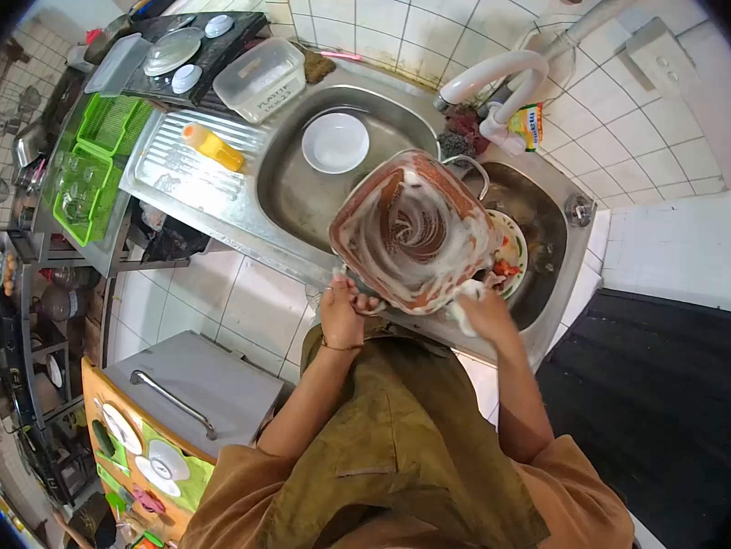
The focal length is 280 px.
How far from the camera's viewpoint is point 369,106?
0.598 m

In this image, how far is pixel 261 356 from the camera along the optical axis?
1.336 meters

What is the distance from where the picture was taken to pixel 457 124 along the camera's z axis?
1.715 feet

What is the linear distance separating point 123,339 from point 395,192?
76.28 inches

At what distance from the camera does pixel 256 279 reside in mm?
1360

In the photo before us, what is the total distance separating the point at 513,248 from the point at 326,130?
0.524 metres

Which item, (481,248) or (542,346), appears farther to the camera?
(542,346)

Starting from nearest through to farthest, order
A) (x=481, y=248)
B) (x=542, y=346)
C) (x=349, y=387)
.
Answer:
(x=349, y=387) < (x=481, y=248) < (x=542, y=346)

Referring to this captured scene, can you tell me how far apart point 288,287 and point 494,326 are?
113.8 cm

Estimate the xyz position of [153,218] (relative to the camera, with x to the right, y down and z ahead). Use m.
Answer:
(-0.652, -0.177, 0.674)

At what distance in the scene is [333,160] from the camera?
62.4cm

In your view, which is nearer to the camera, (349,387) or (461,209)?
(349,387)

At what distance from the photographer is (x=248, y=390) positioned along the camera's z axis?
1039 mm

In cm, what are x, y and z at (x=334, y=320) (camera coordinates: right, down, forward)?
(-4.4, 6.6, 40.2)

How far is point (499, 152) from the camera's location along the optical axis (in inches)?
22.40

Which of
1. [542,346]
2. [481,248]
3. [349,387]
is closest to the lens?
[349,387]

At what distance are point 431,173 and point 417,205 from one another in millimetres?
74

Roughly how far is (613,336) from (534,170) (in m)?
1.093

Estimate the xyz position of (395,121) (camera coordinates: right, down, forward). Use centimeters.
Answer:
(7.2, -37.7, 61.7)

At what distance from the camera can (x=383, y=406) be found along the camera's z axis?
12.54 inches

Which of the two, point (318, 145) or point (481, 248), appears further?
point (318, 145)

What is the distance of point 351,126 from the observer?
59.8 cm

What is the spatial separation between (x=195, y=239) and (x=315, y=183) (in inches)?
16.24
